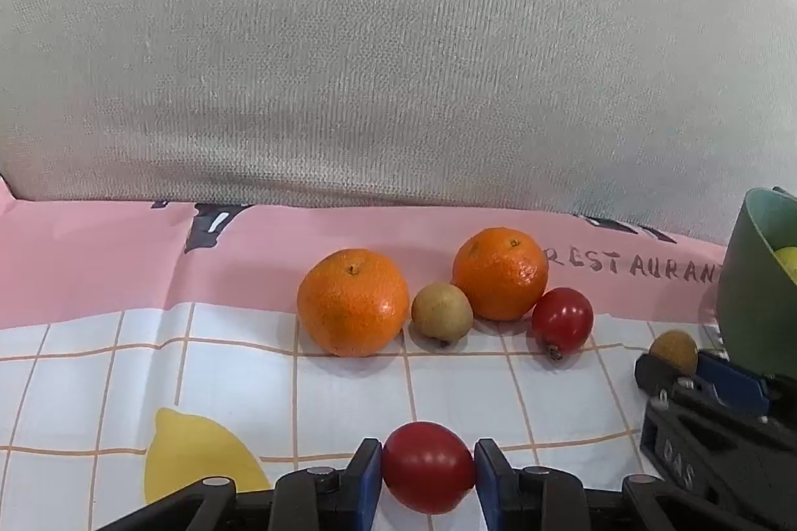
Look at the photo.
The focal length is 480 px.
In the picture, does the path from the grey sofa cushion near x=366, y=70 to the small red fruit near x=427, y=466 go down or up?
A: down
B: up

A

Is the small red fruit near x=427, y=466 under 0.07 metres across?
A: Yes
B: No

A

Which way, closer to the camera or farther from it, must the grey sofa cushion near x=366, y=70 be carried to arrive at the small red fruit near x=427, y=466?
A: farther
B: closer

B

